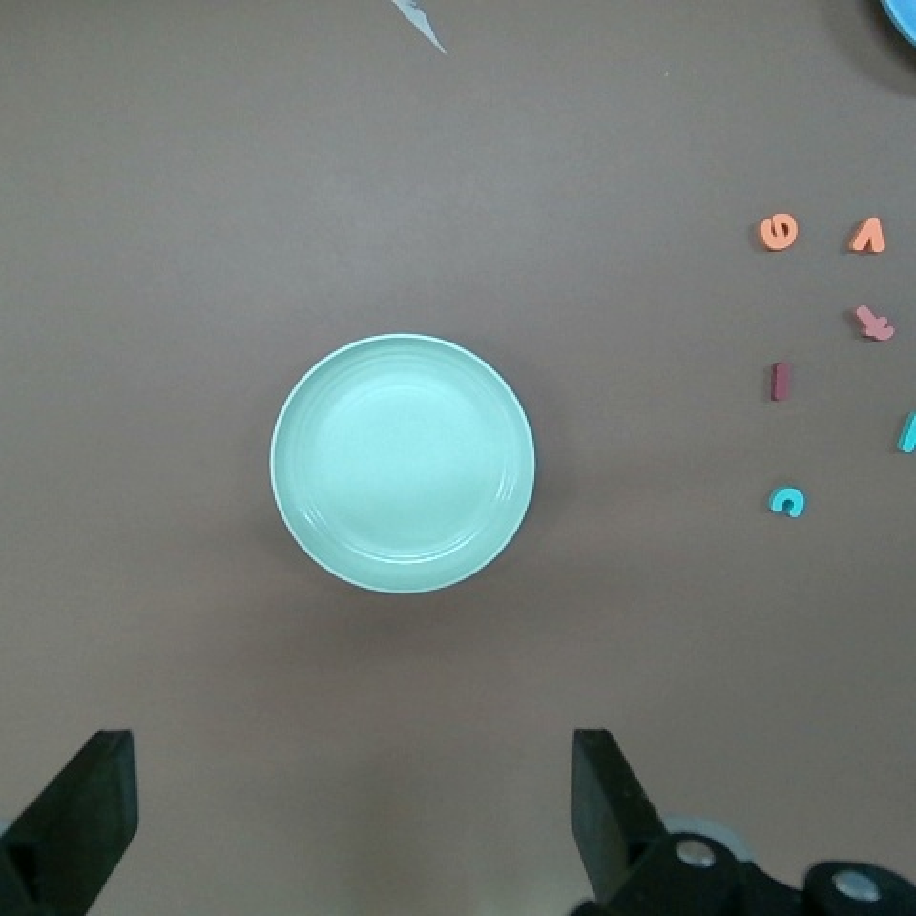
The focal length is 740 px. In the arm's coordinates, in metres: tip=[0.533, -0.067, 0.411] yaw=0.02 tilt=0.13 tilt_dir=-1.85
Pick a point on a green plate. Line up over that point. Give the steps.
Green plate: pixel (403, 462)
Going straight down, the gripper lands at: (409, 436)
Offset right in the image ~ -0.004 m
Offset up in the image ~ -0.021 m
Image right, in the arm's axes = (cos(yaw), sin(yaw)) = (cos(0.02), sin(0.02)) = (1.000, 0.020)
Image up, in the arm's axes = (-sin(yaw), cos(yaw)) = (-0.020, 1.000)
Move = offset right * image right + offset up * image up = -0.004 * (1.000, 0.020) + (-0.021) * (-0.020, 1.000) = (-0.004, -0.021) m
Target = tip + move = (0.533, -0.067) + (-0.004, -0.021) = (0.529, -0.088) m
Distance to move = sqrt((-0.004)**2 + (-0.021)**2) = 0.021 m
Lined up before the move (within 0.02 m)? 0.021 >= 0.02, so no
